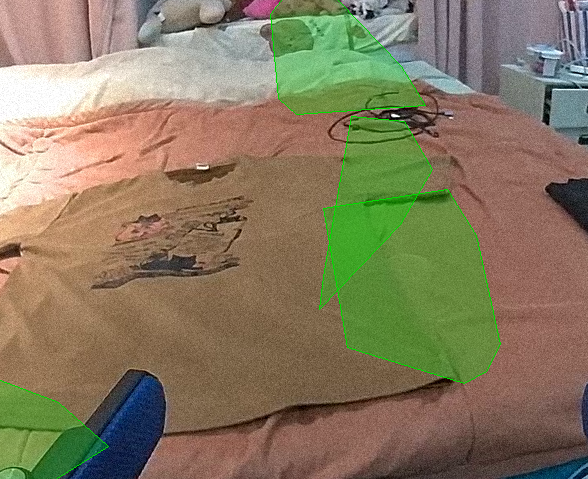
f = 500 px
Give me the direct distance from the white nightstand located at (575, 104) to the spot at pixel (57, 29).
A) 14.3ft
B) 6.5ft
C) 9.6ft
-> B
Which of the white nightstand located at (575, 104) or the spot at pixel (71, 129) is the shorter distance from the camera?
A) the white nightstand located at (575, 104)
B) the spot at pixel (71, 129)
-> B
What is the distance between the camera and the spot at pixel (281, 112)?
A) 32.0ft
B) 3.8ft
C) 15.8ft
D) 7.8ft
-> B
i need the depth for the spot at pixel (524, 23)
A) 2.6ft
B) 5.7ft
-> B
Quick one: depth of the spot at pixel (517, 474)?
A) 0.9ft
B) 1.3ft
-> B
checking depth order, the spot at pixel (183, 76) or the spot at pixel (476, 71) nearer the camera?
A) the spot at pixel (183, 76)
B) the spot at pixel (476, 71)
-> A
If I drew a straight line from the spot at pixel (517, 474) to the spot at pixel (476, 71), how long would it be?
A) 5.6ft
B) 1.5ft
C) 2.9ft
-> A
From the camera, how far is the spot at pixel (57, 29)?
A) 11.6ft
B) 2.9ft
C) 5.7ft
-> C
